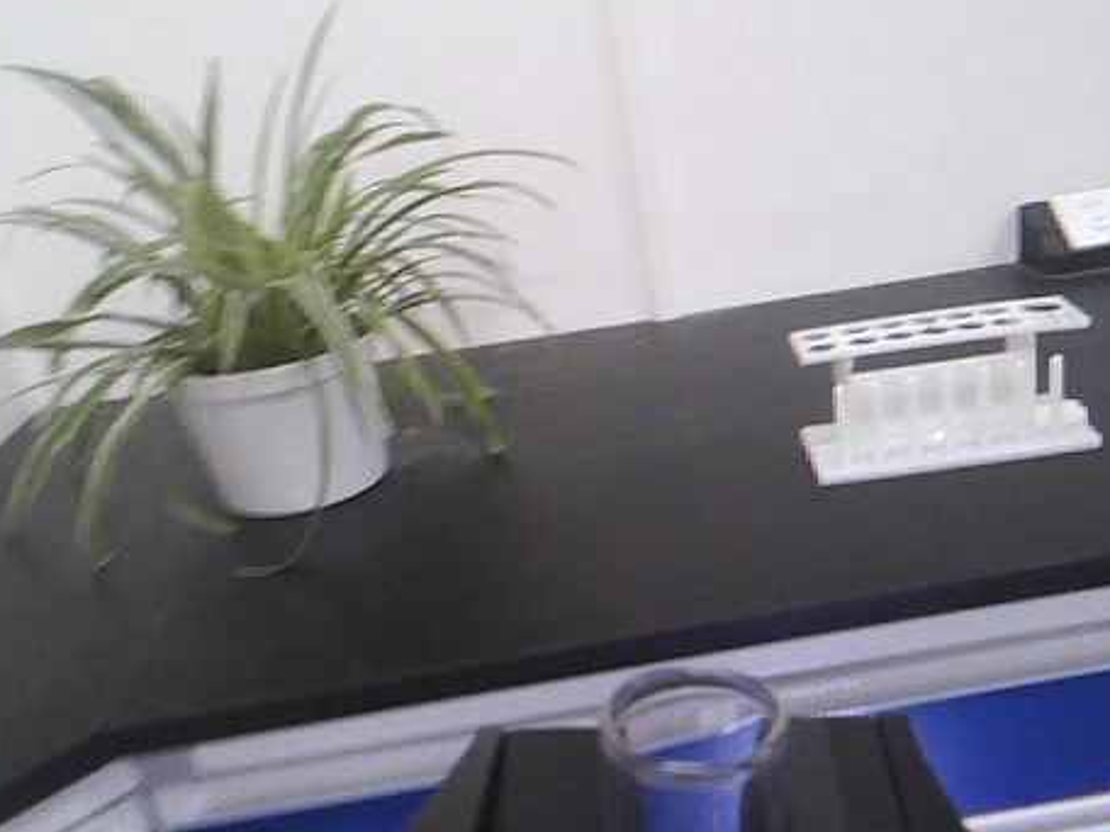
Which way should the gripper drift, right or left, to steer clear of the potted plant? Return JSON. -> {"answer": "right"}
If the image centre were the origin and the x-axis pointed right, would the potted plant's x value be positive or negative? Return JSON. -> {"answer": "negative"}
